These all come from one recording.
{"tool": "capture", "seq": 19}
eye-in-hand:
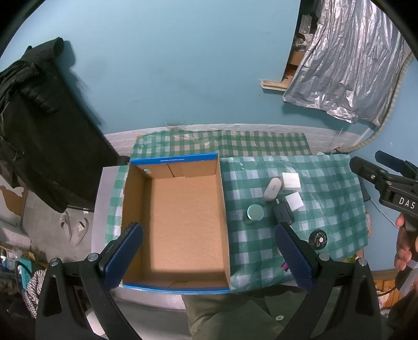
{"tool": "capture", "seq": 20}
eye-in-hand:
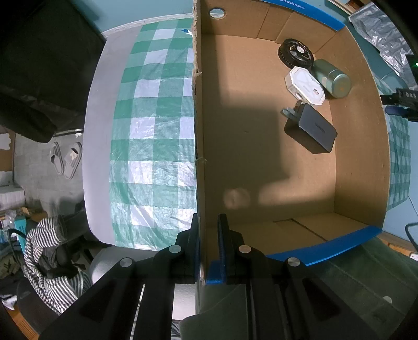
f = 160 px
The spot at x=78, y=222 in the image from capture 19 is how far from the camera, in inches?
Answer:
The spot at x=78, y=222 in the image from capture 19 sits about 41.4 inches away.
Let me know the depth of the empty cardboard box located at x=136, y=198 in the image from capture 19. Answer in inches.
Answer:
Its depth is about 15.6 inches.
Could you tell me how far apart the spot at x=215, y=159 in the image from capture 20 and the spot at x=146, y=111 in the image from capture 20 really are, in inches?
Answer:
~4.5 inches
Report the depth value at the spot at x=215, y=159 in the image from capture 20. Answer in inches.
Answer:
Roughly 7.8 inches.
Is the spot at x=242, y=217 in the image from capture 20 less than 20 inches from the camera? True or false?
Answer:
True.
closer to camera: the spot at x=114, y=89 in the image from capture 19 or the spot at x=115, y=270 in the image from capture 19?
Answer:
Pretty sure it's the spot at x=115, y=270 in the image from capture 19.
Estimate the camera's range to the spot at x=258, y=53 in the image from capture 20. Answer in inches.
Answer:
Close to 7.5 inches.
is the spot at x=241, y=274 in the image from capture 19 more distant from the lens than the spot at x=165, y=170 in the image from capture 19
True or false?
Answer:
False.
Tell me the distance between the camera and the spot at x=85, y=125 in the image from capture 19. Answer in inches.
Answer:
Roughly 28.5 inches from the viewpoint.
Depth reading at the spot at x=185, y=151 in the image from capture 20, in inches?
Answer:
Depth: 7.8 inches.
